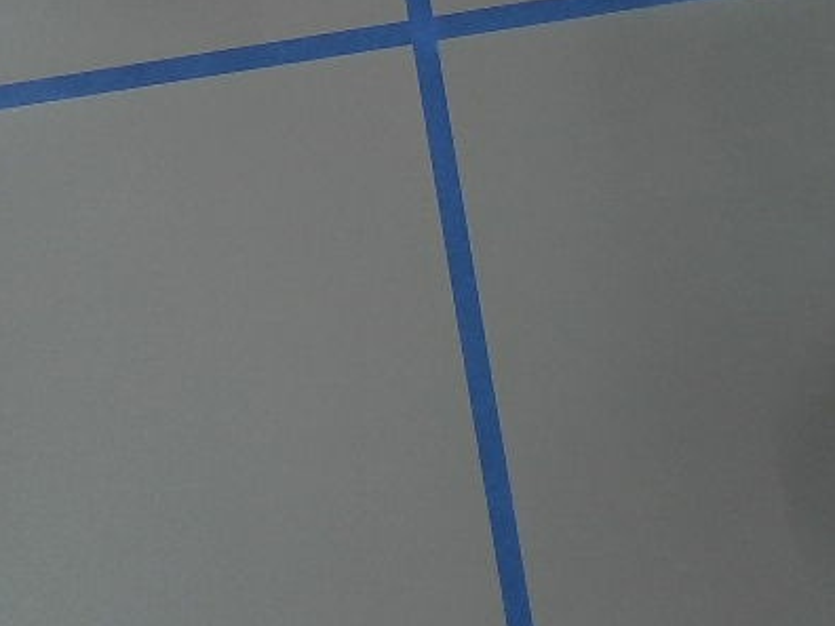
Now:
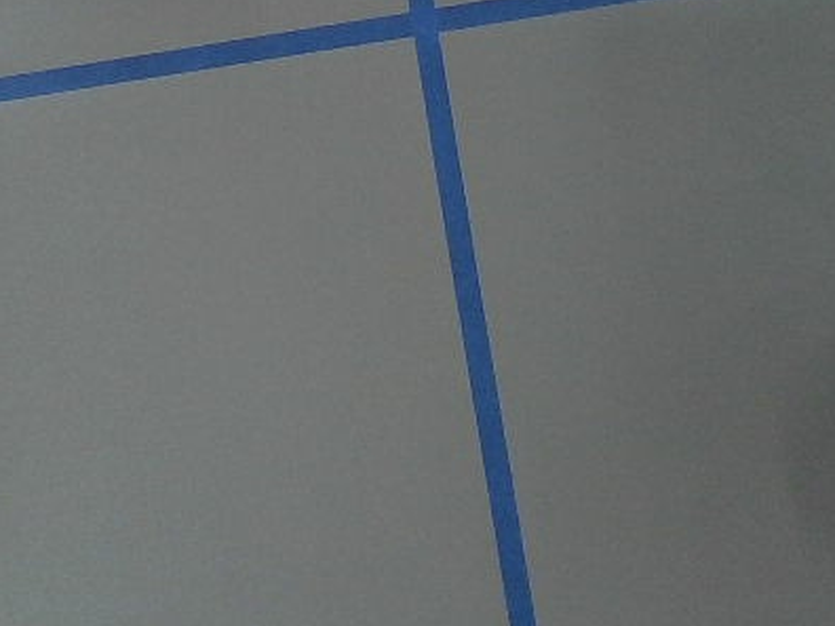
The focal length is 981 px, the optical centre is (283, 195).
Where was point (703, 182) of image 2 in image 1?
[698, 188]
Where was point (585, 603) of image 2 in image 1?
[582, 606]
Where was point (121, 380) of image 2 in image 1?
[122, 384]
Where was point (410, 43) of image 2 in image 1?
[408, 51]
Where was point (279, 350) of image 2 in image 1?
[279, 355]
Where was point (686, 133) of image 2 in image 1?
[682, 140]
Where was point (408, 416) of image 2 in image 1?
[406, 420]
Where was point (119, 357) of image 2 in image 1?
[120, 361]
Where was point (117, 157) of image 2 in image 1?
[119, 163]
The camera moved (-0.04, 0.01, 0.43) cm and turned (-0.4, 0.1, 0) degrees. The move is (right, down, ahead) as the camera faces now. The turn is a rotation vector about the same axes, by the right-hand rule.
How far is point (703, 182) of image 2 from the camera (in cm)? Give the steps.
Same point in image 1: (698, 188)
Lens distortion: small
Without the rotation = (698, 188) rotated by (0.4, -0.1, 0) degrees = (696, 181)
Shift in x = 696 - 703 = -7 px, too small to triangulate
Depth by eye: about 38.6 cm
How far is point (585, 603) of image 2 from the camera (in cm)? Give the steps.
Same point in image 1: (582, 606)
Lens distortion: small
Without the rotation = (582, 606) rotated by (0.4, -0.1, 0) degrees = (579, 598)
Shift in x = 579 - 585 = -6 px, too small to triangulate
Depth by eye: about 38.2 cm
